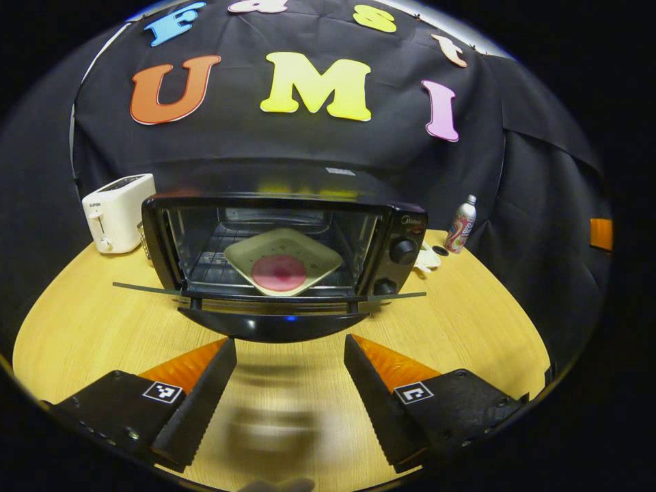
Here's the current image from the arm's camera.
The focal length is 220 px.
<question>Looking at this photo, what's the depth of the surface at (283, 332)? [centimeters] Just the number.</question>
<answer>12.4</answer>
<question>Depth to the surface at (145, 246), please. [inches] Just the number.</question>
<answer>11.5</answer>
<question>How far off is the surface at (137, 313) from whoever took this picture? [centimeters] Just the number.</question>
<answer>20.9</answer>
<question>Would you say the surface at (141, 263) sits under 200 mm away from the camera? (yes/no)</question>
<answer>No</answer>
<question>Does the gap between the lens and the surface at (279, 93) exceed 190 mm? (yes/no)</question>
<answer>Yes</answer>
